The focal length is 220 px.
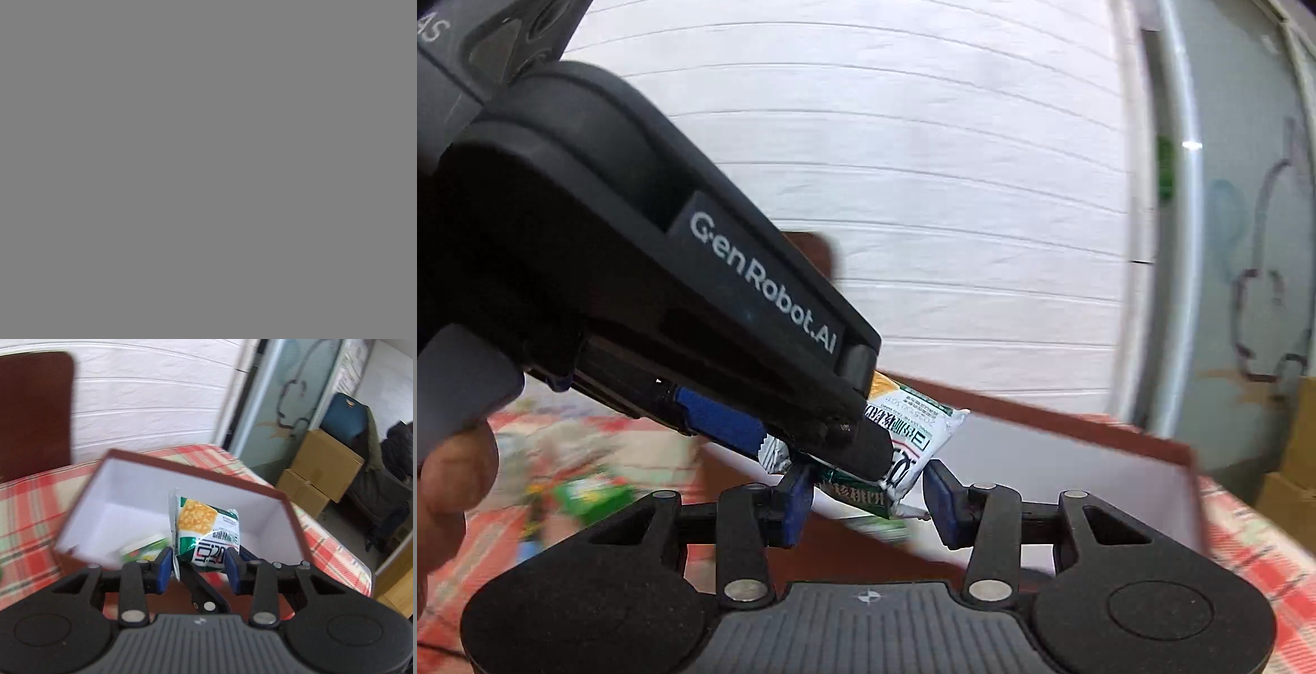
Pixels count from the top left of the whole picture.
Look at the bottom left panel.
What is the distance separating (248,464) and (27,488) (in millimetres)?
925

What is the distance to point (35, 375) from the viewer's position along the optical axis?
241 mm

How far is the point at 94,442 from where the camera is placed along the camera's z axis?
0.448 meters

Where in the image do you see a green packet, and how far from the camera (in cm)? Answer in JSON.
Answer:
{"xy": [145, 550], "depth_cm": 26.7}

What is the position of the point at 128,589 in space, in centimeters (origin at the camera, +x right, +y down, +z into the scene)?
(-2.8, 3.1, 7.4)

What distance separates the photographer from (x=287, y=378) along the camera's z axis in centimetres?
80.7

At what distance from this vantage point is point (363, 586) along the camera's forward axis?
36.7 centimetres

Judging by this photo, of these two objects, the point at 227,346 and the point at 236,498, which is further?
the point at 227,346

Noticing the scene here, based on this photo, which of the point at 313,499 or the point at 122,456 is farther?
the point at 313,499

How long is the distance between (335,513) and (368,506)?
1.219 feet

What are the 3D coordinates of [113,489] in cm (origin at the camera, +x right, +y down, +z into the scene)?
(-15.0, -2.7, 33.7)

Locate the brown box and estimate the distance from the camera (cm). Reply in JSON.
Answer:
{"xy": [175, 470], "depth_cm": 32.0}

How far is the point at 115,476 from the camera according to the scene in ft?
1.050

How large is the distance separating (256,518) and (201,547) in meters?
0.259

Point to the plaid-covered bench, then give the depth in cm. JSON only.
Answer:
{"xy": [20, 511], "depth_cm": 26.7}

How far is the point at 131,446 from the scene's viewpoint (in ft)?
1.756

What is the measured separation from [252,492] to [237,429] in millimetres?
533

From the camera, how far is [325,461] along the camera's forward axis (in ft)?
3.747

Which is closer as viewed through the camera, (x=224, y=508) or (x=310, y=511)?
(x=224, y=508)

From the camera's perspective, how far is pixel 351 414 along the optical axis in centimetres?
115.5

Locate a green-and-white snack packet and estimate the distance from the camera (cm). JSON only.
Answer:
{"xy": [206, 531], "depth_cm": 14.8}
